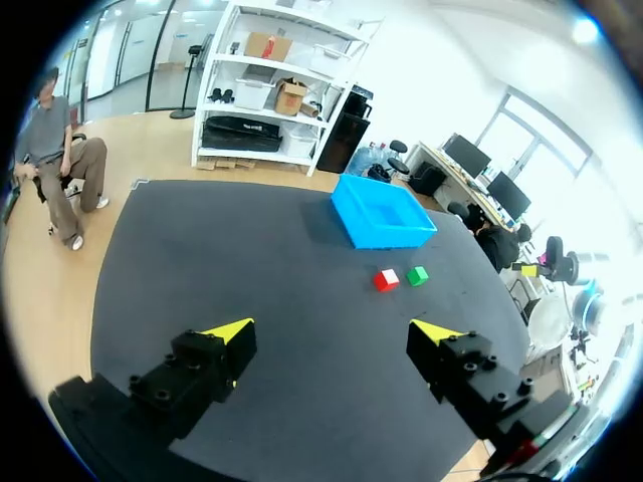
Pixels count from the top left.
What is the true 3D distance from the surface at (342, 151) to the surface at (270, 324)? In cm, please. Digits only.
206.6
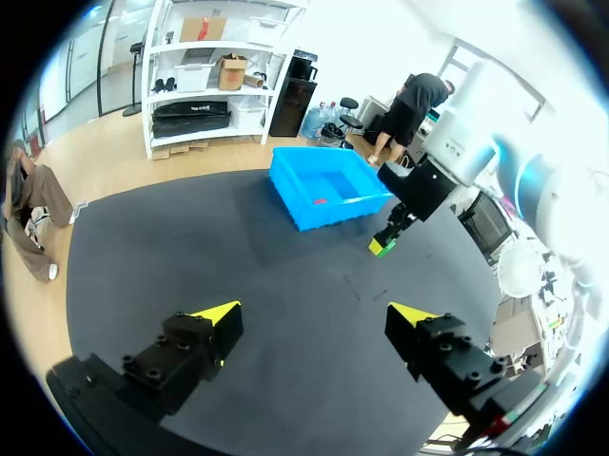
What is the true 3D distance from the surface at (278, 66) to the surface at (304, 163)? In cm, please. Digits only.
171.6
